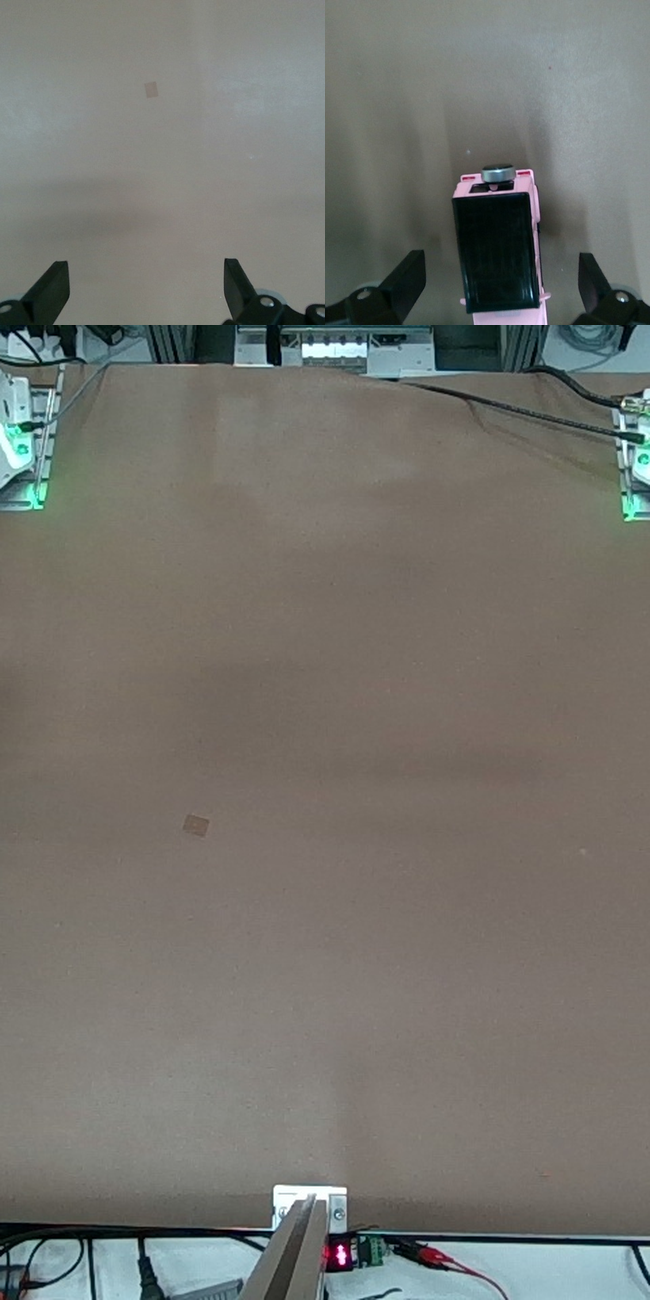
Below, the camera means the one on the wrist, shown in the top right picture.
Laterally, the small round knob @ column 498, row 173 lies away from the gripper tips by 0.2 centimetres to the left.
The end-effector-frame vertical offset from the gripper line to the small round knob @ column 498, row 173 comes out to 5.5 centimetres up.
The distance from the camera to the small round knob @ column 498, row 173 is 14.9 centimetres.
